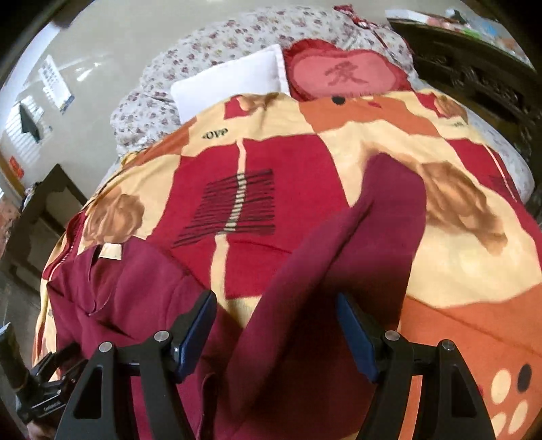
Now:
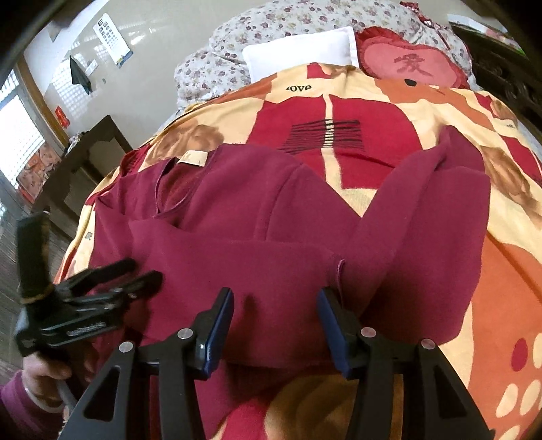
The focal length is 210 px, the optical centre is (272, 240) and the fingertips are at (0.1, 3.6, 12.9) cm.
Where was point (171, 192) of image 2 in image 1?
[100, 286]
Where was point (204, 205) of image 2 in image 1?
[124, 307]
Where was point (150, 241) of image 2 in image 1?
[92, 338]
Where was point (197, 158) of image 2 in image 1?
[113, 252]
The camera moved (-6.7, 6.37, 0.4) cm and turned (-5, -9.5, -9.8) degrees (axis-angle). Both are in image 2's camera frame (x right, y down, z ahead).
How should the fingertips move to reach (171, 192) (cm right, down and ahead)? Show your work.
Same point in image 1: (100, 286)
Lens distortion: too large to triangulate
Depth ≈ 22.7 cm
Right of the camera ≈ -12.2 cm
Down from the camera ≈ -5.8 cm
Offset = (right, down, depth) - fingertips = (-12.2, -5.8, 22.7) - (0.1, 3.6, 12.9) = (-12.3, -9.4, 9.8) cm
Would closing now pinch that exact spot? no
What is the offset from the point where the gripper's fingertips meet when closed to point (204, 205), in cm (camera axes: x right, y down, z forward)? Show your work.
Same point in image 1: (124, 307)
Lens distortion: too large to triangulate
Depth ≈ 19.5 cm
Right of the camera ≈ -6.7 cm
Down from the camera ≈ -3.3 cm
Offset = (right, down, depth) - fingertips = (-6.7, -3.3, 19.5) - (0.1, 3.6, 12.9) = (-6.8, -6.9, 6.6) cm
Would closing now pinch that exact spot? no
